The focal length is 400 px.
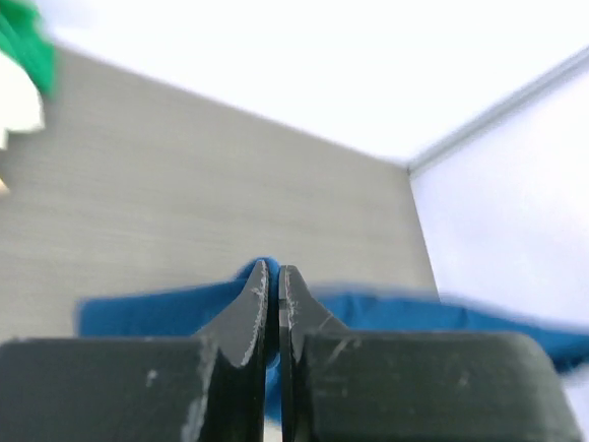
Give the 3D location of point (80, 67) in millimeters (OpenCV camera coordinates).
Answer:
(-360, -258, 659)

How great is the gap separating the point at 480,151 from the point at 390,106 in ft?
0.922

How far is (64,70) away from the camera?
0.639m

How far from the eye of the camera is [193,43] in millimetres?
701

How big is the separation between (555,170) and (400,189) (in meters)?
0.340

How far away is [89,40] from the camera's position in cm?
66.8

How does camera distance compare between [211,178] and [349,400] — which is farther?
[211,178]

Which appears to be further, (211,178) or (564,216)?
(564,216)

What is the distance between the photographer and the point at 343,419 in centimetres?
3.3

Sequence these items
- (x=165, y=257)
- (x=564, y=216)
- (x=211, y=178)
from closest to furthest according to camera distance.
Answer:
(x=165, y=257)
(x=211, y=178)
(x=564, y=216)

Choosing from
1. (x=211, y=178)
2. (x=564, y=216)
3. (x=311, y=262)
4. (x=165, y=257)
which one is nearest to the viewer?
(x=165, y=257)

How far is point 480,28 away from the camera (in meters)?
0.747

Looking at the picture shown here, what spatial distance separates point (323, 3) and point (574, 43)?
0.533 metres

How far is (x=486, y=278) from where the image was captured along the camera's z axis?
0.935m

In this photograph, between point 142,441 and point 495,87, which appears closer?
point 142,441

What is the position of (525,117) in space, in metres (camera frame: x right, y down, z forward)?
(0.534, -0.239, 0.925)

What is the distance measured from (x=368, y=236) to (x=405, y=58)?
1.223 ft

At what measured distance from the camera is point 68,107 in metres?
0.617

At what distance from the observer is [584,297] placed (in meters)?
0.770

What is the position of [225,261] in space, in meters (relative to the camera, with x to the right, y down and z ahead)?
(-0.114, 0.067, 0.660)

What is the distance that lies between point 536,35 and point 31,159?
0.912 metres

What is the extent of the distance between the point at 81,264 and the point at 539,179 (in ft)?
2.976

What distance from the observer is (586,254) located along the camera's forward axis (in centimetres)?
77.9
